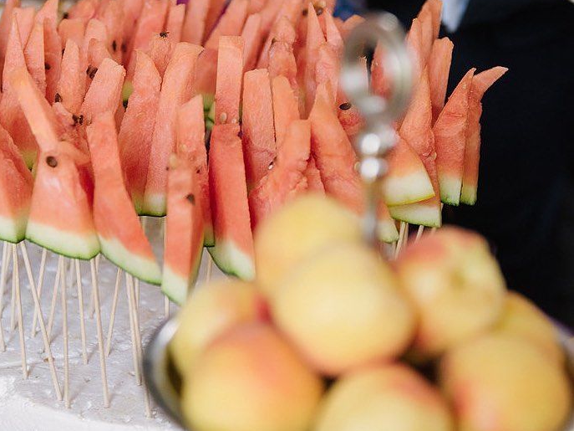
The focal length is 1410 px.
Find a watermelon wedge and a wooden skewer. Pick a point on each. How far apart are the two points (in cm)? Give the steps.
Watermelon wedge: at (166, 122), depth ≈ 76.8 cm
Wooden skewer: at (42, 321), depth ≈ 77.4 cm
Offset across the image ≈ 12.9 cm
Depth offset = 77.4 − 76.8 = 0.6 cm
Total distance = √(offset across the image² + depth offset²) = √(12.9² + 0.6²) = 12.9 cm
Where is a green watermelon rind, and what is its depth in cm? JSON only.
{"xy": [63, 241], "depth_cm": 73.1}
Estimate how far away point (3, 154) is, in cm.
76.0
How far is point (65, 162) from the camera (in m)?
0.721
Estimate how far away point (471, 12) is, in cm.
113.3
